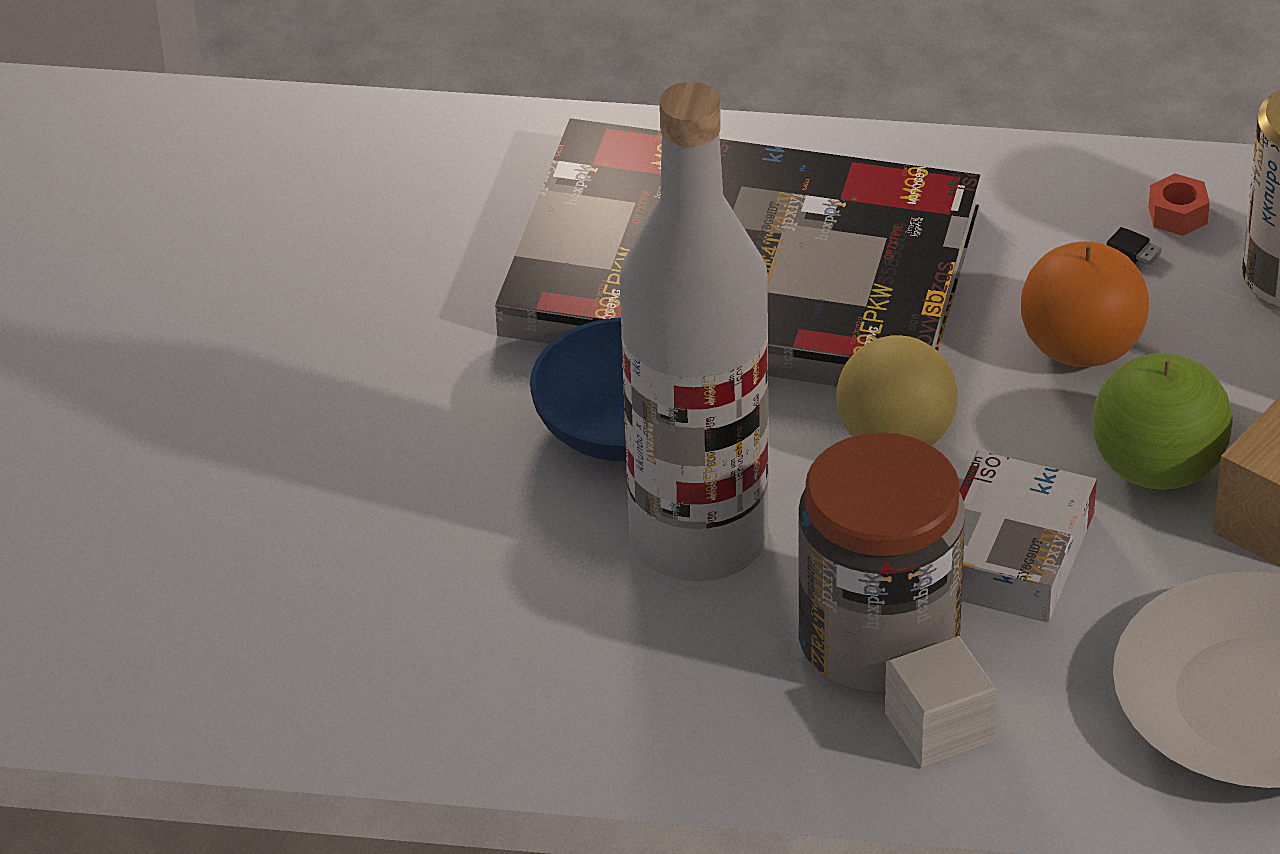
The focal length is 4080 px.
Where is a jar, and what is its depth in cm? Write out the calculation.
Position in the image: (878, 556)
Endpoints: (878, 691), (883, 433)
Size in the image = √((883 - 878)² + (691 - 433)²) = 258 px
Physical size ≈ 13.5 cm
Distance = focal length · physical size / size in the image = 4080 · 13.5 / 258 = 213.5 cm
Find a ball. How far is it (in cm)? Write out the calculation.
Position in the image: (897, 390)
Endpoints: (838, 381), (957, 395)
Size in the image = √((957 - 838)² + (395 - 381)²) = 120 px
Physical size ≈ 6.5 cm
Distance = focal length · physical size / size in the image = 4080 · 6.5 / 120 = 221.0 cm
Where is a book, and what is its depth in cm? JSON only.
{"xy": [800, 212], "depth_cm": 237.1}
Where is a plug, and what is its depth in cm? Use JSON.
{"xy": [1134, 246], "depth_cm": 236.6}
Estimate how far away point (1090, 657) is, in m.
2.144
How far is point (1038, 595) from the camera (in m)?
2.152
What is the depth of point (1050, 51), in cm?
402.2
